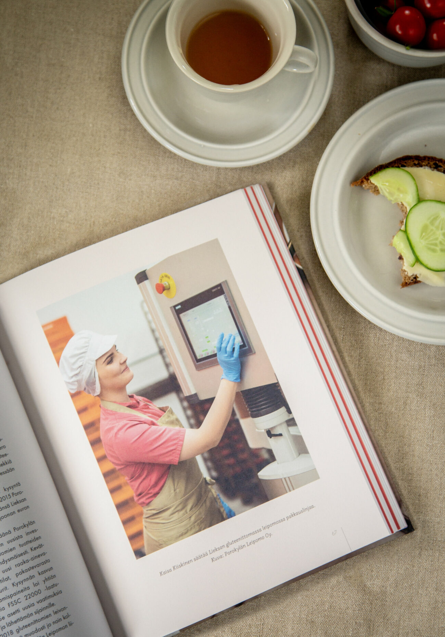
I'd like to know the distance between the cucumber slice seen at (396, 186) and pixel (96, 22). In cm, please. Roughly is fine.
Somewhere around 27 centimeters.
More than 26 centimeters between the camera and the cucumber slice seen at (396, 186)?
Yes
Pixel (9, 338) and pixel (43, 273): distance? In cm, please. Roughly is fine.
The distance is about 6 centimeters.
Can you tell how far pixel (43, 273) is from the camera? In cm, please. Roughly is fine.
Depth: 40 centimeters.
What distance is pixel (402, 455) from the camera at? In cm, please. Roughly is fine.
It's roughly 40 centimeters from the lens.
Give me the depth of pixel (96, 22). In cm, please. Roughly is fine.
Its depth is about 41 centimeters.
Range to pixel (9, 338)? In cm, please. Roughly is fine.
40 centimeters from the camera.
